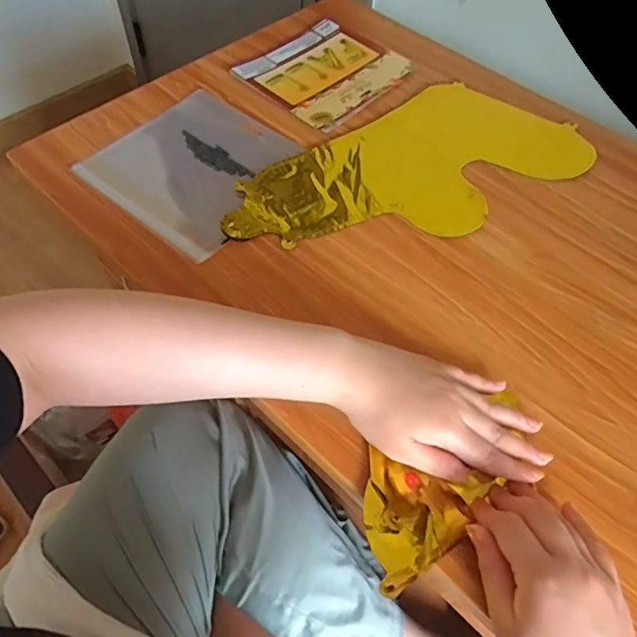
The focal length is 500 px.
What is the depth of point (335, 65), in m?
0.652
